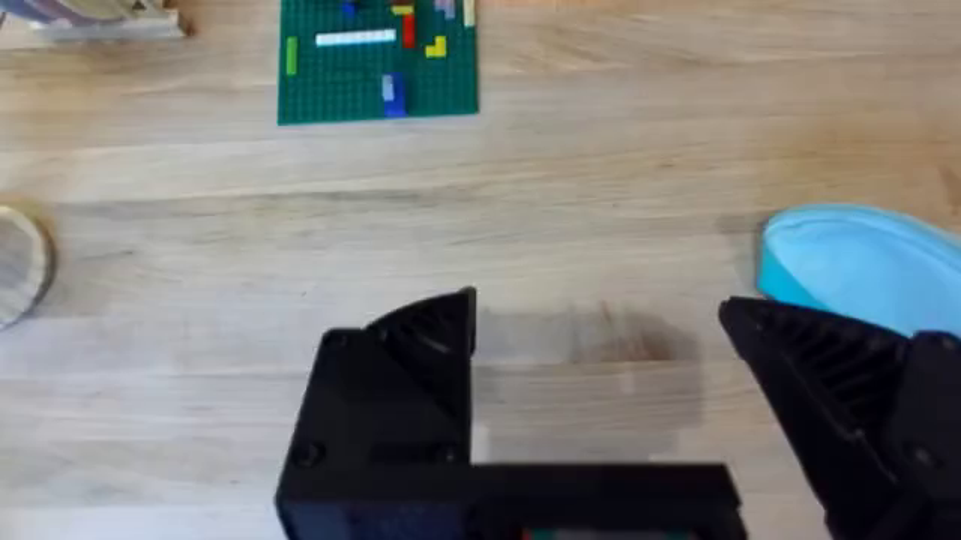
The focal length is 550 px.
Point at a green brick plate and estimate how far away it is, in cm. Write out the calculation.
Position in the image: (380, 56)
Endpoints: (278, 63), (478, 63)
Size in pixels = 478 - 278 = 200 px
True size ≈ 16.7 cm
Depth = focal length × true size / size in pixels = 550 × 16.7 / 200 = 45.9 cm
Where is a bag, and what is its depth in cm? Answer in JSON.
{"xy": [856, 270], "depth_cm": 33.8}
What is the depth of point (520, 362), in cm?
39.5
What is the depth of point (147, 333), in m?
0.415
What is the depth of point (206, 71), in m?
0.457
